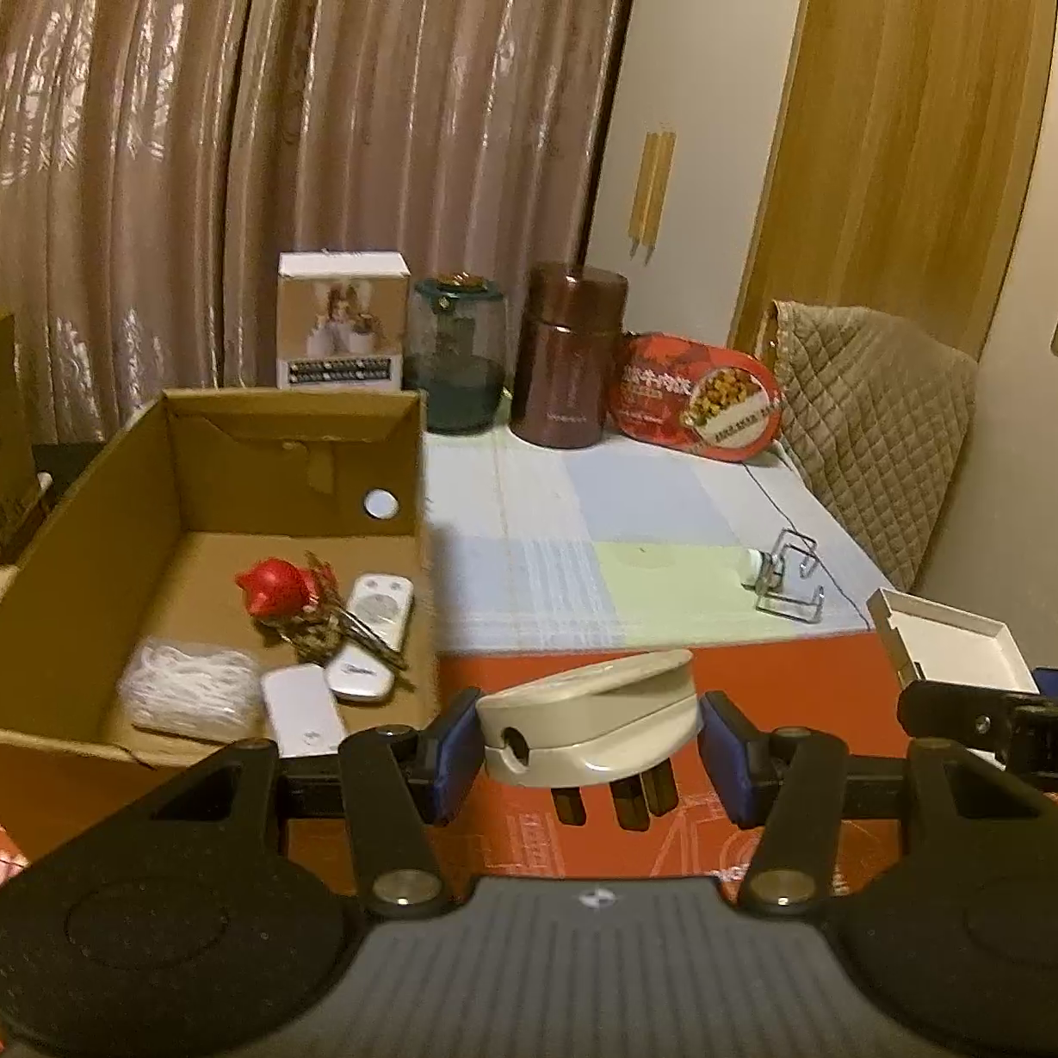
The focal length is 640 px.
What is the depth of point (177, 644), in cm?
33.6
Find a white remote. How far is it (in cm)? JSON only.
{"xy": [304, 716], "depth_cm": 32.9}
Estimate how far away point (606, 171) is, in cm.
129.6
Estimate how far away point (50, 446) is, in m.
1.267
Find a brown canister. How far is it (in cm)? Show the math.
Position in the image: (572, 320)
Edge pixels: (519, 349), (616, 364)
Size in pixels = √((616 - 519)² + (364 - 349)²) = 98 px
True size ≈ 10.8 cm
Distance from the camera = focal length × true size / size in pixels = 640 × 10.8 / 98 = 70.5 cm
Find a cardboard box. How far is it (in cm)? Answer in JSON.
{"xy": [213, 483], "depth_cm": 45.0}
